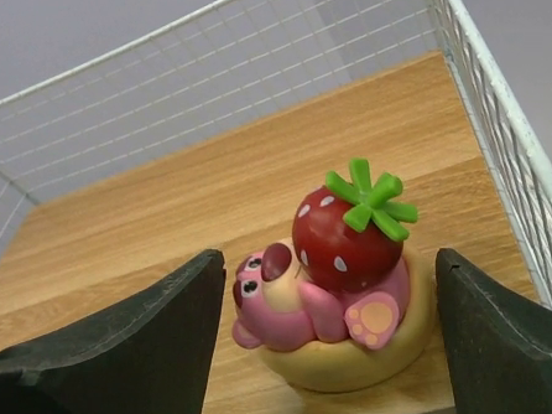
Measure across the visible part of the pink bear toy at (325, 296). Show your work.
True size ≈ 5.2 cm
Edges: (233, 296), (409, 296)
Apparent size = 409 - 233 = 176 px
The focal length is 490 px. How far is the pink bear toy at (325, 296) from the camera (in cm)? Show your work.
Depth = focal length * true size / apparent size = 490 * 5.2 / 176 = 14.5 cm
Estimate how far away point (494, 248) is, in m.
0.160
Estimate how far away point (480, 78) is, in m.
0.133
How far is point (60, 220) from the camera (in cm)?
29.8
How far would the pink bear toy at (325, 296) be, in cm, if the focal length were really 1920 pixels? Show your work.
Depth = focal length * true size / apparent size = 1920 * 5.2 / 176 = 56.7 cm
